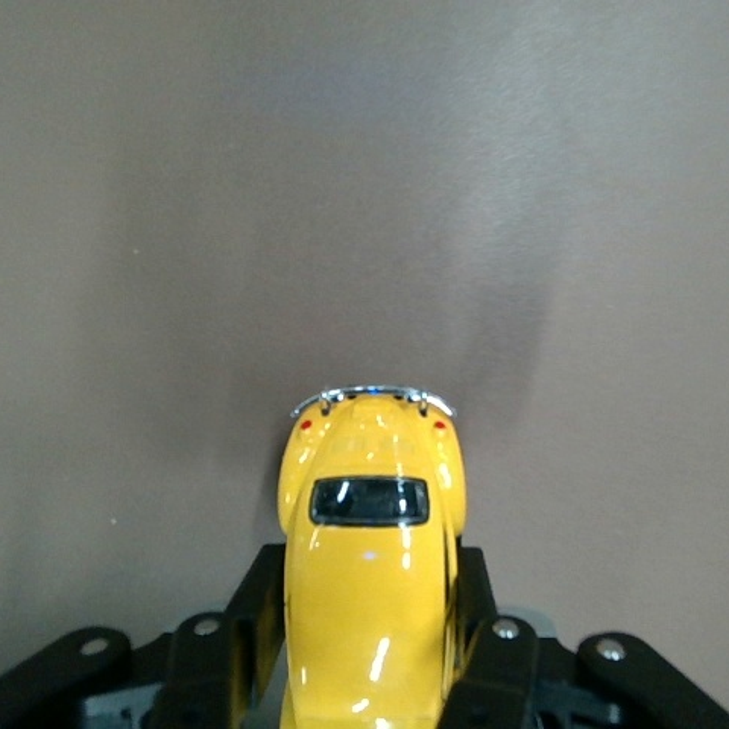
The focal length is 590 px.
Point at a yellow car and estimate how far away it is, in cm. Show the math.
Position in the image: (371, 479)
Edges: (286, 557), (456, 557)
Size in pixels = 456 - 286 = 170 px
True size ~ 4.0 cm
Depth = focal length * true size / size in pixels = 590 * 4.0 / 170 = 13.9 cm
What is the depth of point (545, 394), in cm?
18.2
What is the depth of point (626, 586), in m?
0.19
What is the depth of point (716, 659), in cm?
19.2
